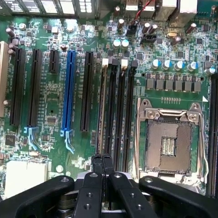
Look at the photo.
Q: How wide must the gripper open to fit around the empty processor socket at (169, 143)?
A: roughly 4.8 centimeters
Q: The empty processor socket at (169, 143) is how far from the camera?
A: Around 19.8 centimeters.
